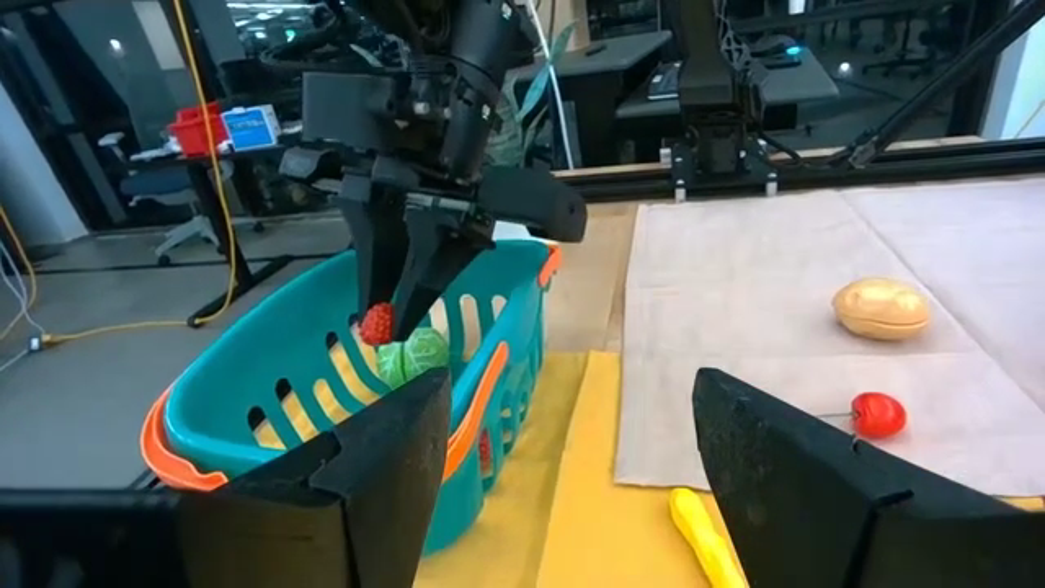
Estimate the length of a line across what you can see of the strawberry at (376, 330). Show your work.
True size ≈ 2.4 cm
Opposite edges: (376, 304), (376, 345)
Size in the image = 345 − 304 = 41 px
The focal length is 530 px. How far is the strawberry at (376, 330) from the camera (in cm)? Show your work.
Distance from the camera = focal length × true size ÷ size in the image = 530 × 2.4 ÷ 41 = 31.0 cm
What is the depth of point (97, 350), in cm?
242.9
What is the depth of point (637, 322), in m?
0.423
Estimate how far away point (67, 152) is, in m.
3.557
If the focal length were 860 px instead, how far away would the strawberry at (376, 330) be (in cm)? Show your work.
Distance from the camera = focal length × true size ÷ size in the image = 860 × 2.4 ÷ 41 = 50.3 cm
